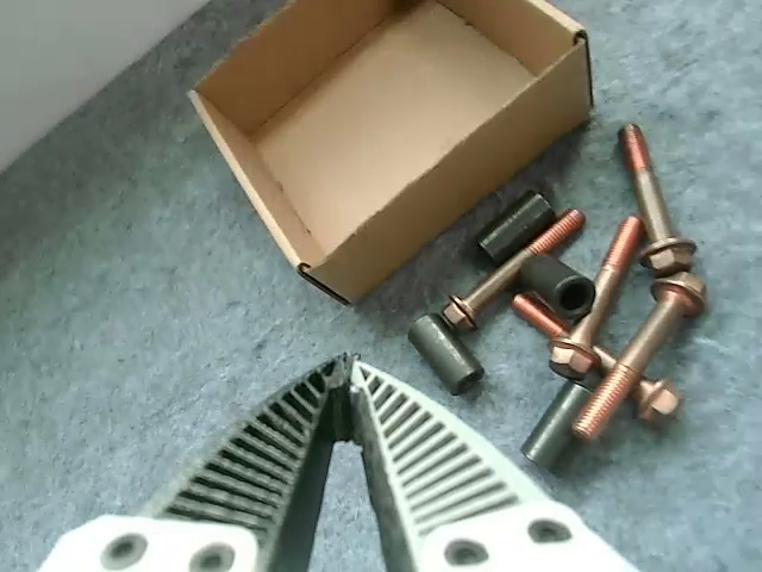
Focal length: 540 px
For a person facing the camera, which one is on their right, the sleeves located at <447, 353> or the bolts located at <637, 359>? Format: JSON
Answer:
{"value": "the sleeves"}
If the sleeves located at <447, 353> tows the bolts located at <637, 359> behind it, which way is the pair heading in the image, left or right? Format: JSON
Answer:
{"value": "left"}
